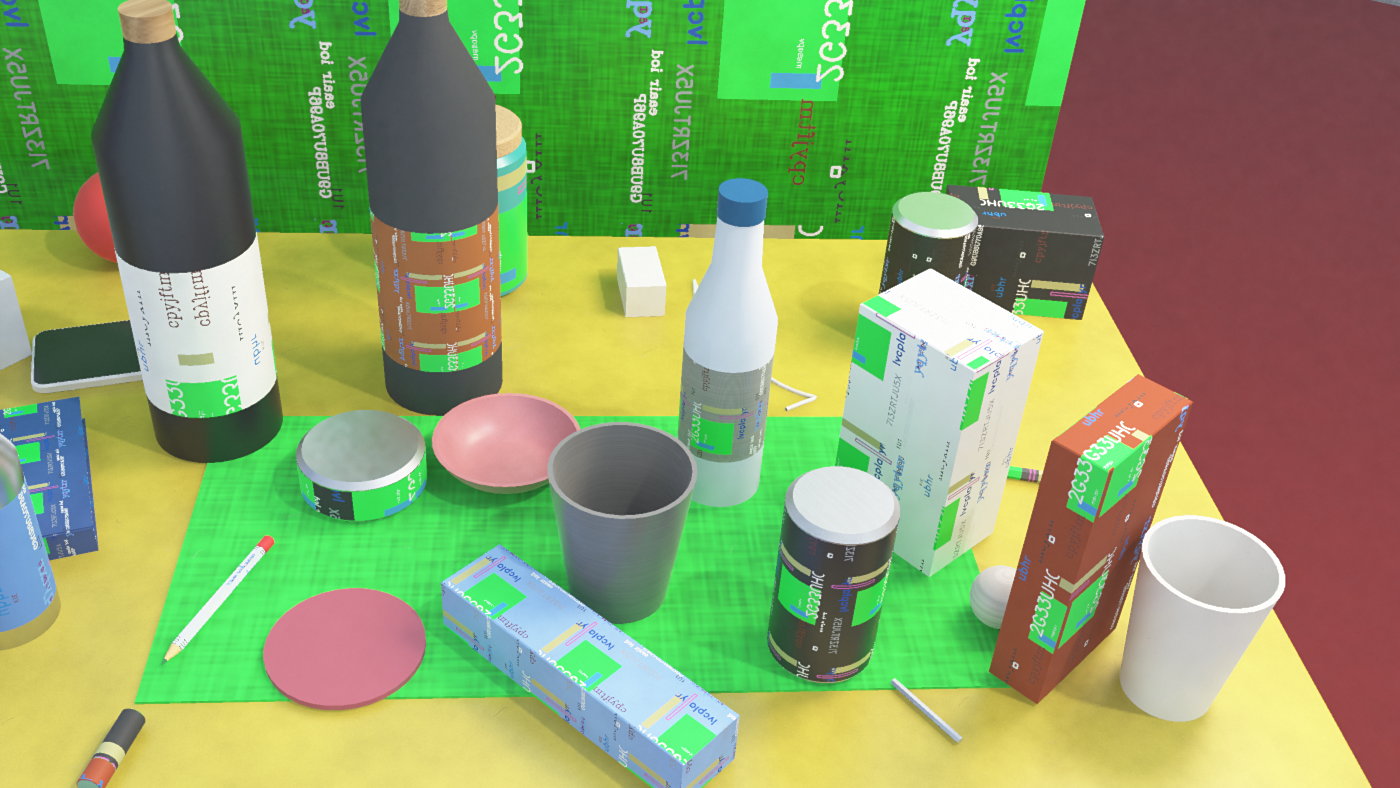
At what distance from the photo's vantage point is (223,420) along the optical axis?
966 mm

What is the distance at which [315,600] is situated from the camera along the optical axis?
882mm

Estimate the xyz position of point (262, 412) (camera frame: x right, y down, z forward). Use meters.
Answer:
(-0.304, 0.013, 0.987)

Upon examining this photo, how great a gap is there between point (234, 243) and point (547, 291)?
0.33 meters

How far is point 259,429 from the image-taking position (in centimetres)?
99.1

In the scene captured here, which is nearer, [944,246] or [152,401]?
[152,401]

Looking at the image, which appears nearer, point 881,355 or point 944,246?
point 881,355

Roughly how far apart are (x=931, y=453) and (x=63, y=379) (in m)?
0.63

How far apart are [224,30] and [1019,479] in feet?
2.58

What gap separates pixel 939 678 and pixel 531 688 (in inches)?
9.75

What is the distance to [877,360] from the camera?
89.5 cm

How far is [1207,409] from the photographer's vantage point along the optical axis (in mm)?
2203

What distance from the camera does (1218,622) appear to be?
2.588 ft

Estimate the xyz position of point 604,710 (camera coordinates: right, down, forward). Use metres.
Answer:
(-0.053, 0.175, 0.787)

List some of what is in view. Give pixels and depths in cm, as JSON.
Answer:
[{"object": "pencil", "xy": [219, 597], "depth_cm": 87.4}, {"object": "can", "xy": [831, 573], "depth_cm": 80.0}]

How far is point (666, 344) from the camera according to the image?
113.6cm

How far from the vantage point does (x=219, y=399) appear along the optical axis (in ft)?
3.13

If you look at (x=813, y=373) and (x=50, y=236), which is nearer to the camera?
(x=813, y=373)
